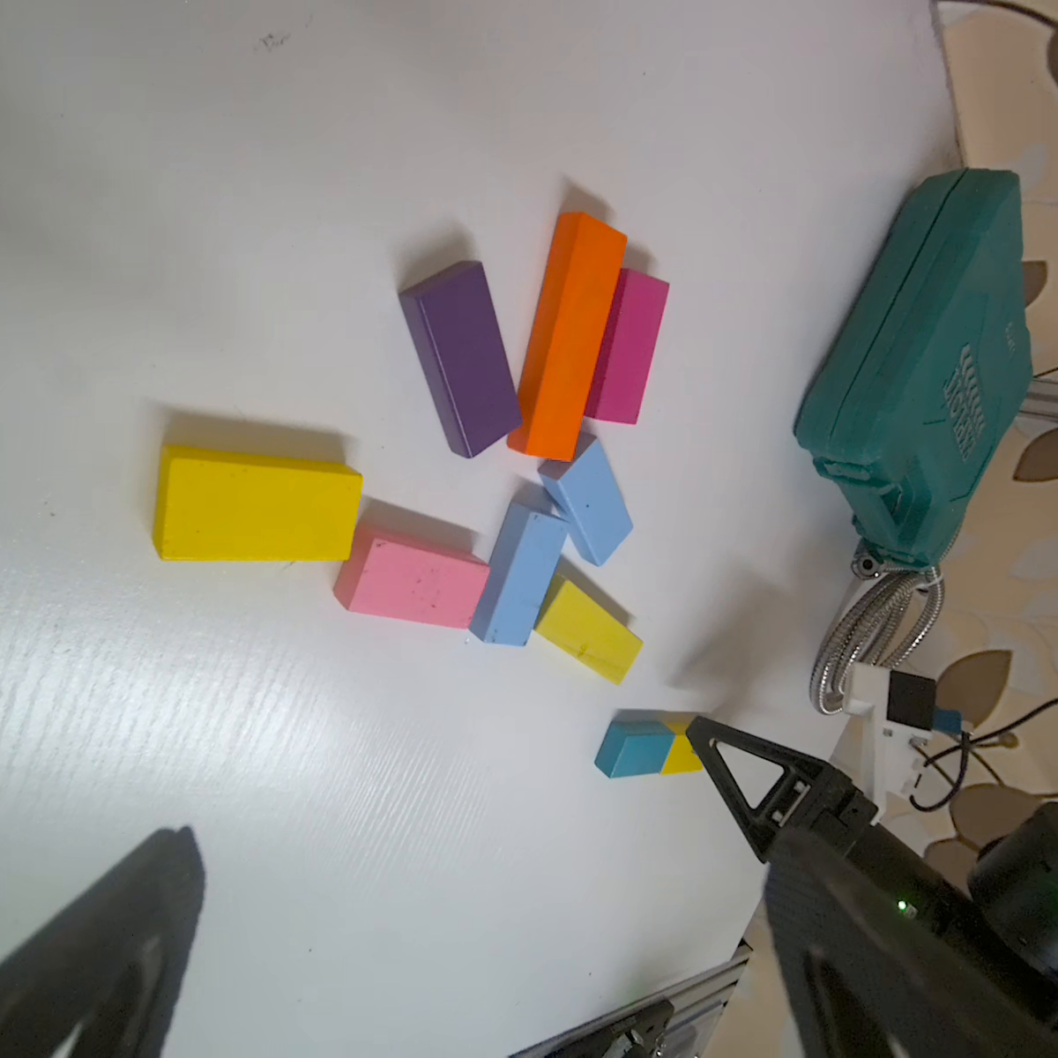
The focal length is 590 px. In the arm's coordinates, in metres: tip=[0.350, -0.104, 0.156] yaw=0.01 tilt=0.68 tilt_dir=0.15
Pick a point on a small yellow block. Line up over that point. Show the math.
Small yellow block: at (242, 509)
Spot straight below the gripper: (222, 558)
Gap right in the picture ≈ 0.004 m
Gap up in the picture ≈ 0.020 m
Picture right, in the arm's axes = (cos(yaw), sin(yaw)) = (cos(0.01), sin(0.01)) = (1.000, 0.010)
Picture up, in the arm's axes = (-sin(yaw), cos(yaw)) = (-0.010, 1.000)
Move = gap right · picture right + gap up · picture up = 0.004 · (1.000, 0.010) + 0.020 · (-0.010, 1.000) = (0.004, 0.020) m
New position = tip + move = (0.350, -0.104) + (0.004, 0.020) = (0.354, -0.084) m
Length of the move = √(0.004² + 0.020²) = 0.02040 m
Already lined up (within 0.02 m)? 0.02040 ≥ 0.02, so no
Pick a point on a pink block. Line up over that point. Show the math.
Pink block: at (642, 295)
Spot straight below the gripper: (222, 558)
Gap right in the picture ≈ 0.178 m
Gap up in the picture ≈ 0.074 m
Picture right, in the arm's axes = (cos(yaw), sin(yaw)) = (cos(0.01), sin(0.01)) = (1.000, 0.010)
Picture up, in the arm's axes = (-sin(yaw), cos(yaw)) = (-0.010, 1.000)
Move = gap right · picture right + gap up · picture up = 0.178 · (1.000, 0.010) + 0.074 · (-0.010, 1.000) = (0.177, 0.076) m
New position = tip + move = (0.350, -0.104) + (0.177, 0.076) = (0.527, -0.028) m
Length of the move = √(0.177² + 0.076²) = 0.193 m
Already lined up (within 0.02 m)? 0.193 ≥ 0.02, so no
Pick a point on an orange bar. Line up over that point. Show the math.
Orange bar: at (589, 248)
Spot straight below the gripper: (222, 558)
Gap right in the picture ≈ 0.145 m
Gap up in the picture ≈ 0.091 m
Picture right, in the arm's axes = (cos(yaw), sin(yaw)) = (cos(0.01), sin(0.01)) = (1.000, 0.010)
Picture up, in the arm's axes = (-sin(yaw), cos(yaw)) = (-0.010, 1.000)
Move = gap right · picture right + gap up · picture up = 0.145 · (1.000, 0.010) + 0.091 · (-0.010, 1.000) = (0.144, 0.092) m
New position = tip + move = (0.350, -0.104) + (0.144, 0.092) = (0.494, -0.012) m
Length of the move = √(0.144² + 0.092²) = 0.171 m
Already lined up (within 0.02 m)? 0.171 ≥ 0.02, so no
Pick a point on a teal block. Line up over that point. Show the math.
Teal block: at (637, 747)
Spot straight below the gripper: (222, 558)
Gap right in the picture ≈ 0.217 m
Gap up in the picture ≈ -0.178 m
Picture right, in the arm's axes = (cos(yaw), sin(yaw)) = (cos(0.01), sin(0.01)) = (1.000, 0.010)
Picture up, in the arm's axes = (-sin(yaw), cos(yaw)) = (-0.010, 1.000)
Move = gap right · picture right + gap up · picture up = 0.217 · (1.000, 0.010) + (-0.178) · (-0.010, 1.000) = (0.219, -0.176) m
New position = tip + move = (0.350, -0.104) + (0.219, -0.176) = (0.569, -0.280) m
Length of the move = √(0.219² + (-0.176)²) = 0.281 m
Already lined up (within 0.02 m)? 0.281 ≥ 0.02, so no
